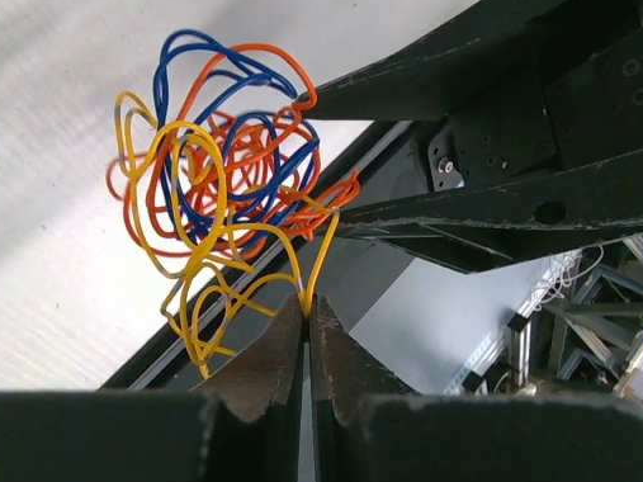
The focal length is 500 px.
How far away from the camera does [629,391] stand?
3.62 m

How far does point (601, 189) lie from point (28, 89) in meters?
0.21

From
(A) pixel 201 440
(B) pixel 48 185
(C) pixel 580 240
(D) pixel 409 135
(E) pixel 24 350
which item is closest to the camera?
(A) pixel 201 440

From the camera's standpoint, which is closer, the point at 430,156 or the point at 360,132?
the point at 360,132

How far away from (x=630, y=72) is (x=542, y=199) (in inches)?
1.90

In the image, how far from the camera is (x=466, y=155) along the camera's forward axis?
0.22 m

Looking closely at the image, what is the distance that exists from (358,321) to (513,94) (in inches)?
11.73

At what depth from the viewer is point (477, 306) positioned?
0.68 m

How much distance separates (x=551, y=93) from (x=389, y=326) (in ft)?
1.19

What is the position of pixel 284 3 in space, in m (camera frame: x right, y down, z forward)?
(-0.020, -0.126, 0.263)

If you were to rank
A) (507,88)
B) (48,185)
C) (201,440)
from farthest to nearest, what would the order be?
(48,185)
(507,88)
(201,440)

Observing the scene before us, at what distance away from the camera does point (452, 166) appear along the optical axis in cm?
43.9

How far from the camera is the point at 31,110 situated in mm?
199

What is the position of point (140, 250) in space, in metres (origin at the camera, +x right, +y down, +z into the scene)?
(-0.097, 0.005, 0.265)

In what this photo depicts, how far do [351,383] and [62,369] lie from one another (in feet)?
0.78

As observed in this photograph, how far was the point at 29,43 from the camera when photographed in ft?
0.62

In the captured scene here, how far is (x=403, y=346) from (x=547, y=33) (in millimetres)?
434

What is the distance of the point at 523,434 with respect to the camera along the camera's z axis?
0.03 m

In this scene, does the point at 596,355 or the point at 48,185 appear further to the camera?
the point at 596,355

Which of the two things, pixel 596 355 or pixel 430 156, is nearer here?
pixel 430 156

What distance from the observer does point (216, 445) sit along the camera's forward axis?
0.03 metres

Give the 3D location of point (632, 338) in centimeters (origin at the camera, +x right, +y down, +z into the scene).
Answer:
(223.7, 69.9, 358.8)

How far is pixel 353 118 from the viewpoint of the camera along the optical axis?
0.678 feet
